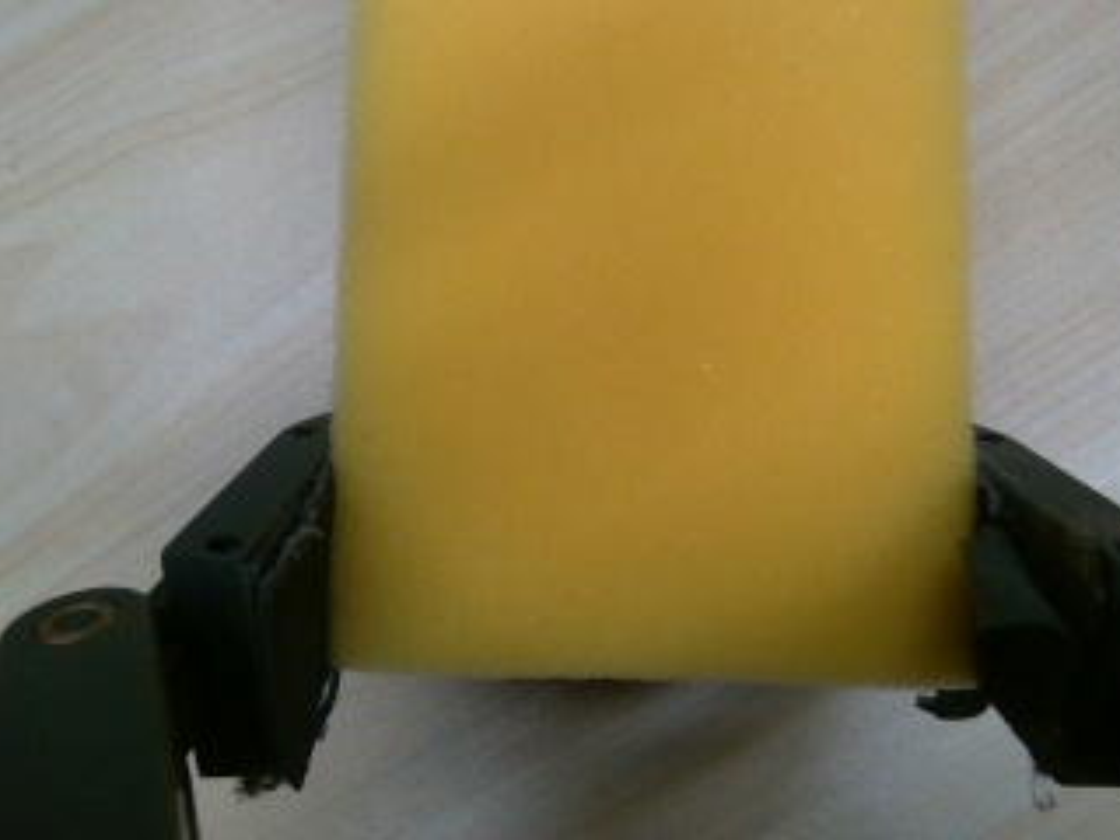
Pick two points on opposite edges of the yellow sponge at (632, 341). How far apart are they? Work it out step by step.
Actual size ≈ 6.7 cm
Opposite edges: (341, 341), (964, 341)
Apparent size = 964 − 341 = 623 px
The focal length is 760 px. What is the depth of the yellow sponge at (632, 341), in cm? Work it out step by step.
Depth = focal length × actual size / apparent size = 760 × 6.7 / 623 = 8.2 cm
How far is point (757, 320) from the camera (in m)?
0.080
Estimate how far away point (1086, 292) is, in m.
0.113
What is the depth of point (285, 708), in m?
0.071
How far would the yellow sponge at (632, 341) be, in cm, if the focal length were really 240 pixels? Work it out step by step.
Depth = focal length × actual size / apparent size = 240 × 6.7 / 623 = 2.6 cm
